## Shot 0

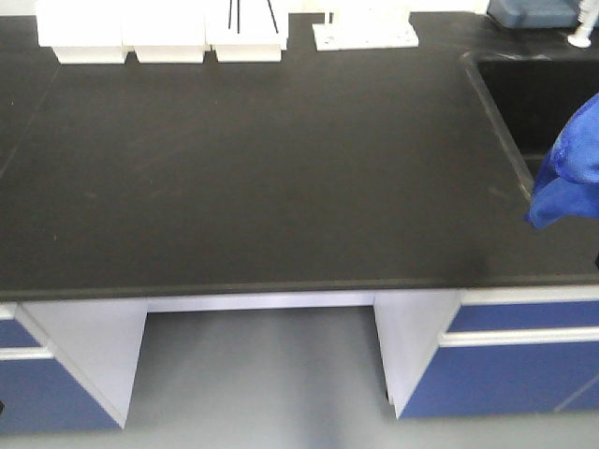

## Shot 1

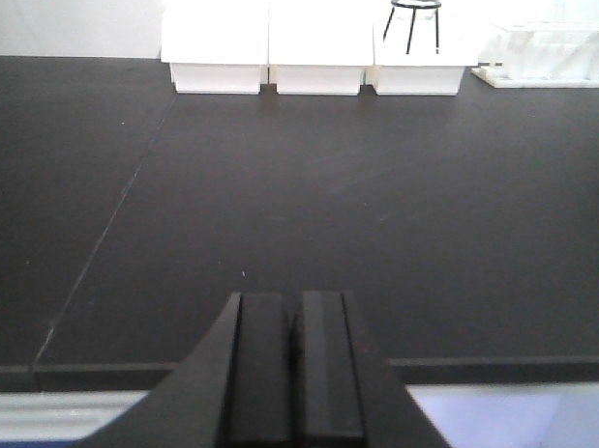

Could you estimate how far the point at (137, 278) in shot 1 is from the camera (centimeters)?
Around 36.0 centimeters
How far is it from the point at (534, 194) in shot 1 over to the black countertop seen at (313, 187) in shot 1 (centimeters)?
Around 22.4 centimeters
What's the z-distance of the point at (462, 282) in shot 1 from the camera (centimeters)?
Around 37.0 centimeters
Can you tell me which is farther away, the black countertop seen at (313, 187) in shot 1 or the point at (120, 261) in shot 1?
The black countertop seen at (313, 187) in shot 1
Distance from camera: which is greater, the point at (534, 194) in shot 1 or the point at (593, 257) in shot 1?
The point at (534, 194) in shot 1
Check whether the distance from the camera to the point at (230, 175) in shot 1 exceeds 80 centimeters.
No
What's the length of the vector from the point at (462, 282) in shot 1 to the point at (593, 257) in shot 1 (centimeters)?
Around 12.1 centimeters
